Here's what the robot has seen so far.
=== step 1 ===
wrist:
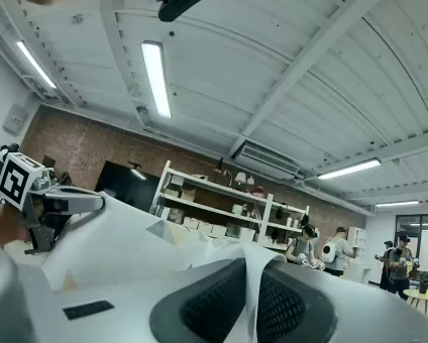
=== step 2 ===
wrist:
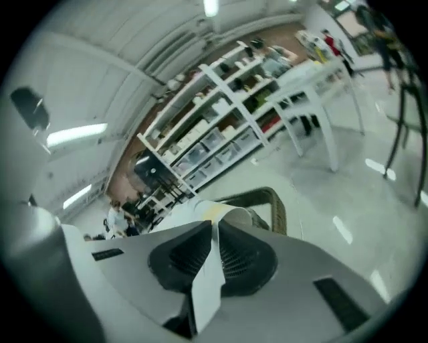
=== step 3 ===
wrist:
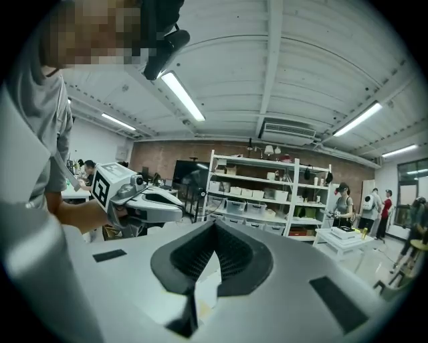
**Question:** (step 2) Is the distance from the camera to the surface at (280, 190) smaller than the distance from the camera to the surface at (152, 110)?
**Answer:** Yes.

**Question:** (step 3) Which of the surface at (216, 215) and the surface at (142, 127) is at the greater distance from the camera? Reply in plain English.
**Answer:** Between the surface at (216, 215) and the surface at (142, 127), the greater distance from the camera belongs to the surface at (142, 127).

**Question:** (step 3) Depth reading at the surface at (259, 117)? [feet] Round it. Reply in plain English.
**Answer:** The range from the camera to the surface at (259, 117) is 6 feet.

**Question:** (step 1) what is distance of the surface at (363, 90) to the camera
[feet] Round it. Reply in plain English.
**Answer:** The surface at (363, 90) has a depth from the camera of 3 feet.

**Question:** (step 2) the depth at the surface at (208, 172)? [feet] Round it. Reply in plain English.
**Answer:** The surface at (208, 172) lies at roughly 7 feet from the camera.

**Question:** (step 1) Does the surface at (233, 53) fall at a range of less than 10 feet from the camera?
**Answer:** Yes.

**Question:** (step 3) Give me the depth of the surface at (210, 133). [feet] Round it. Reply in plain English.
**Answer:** The surface at (210, 133) appears at a camera distance of 11 feet.

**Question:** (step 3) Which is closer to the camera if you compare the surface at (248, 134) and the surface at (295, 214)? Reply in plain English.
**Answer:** Of the surface at (248, 134) and the surface at (295, 214), the lower depth value goes to the surface at (295, 214).

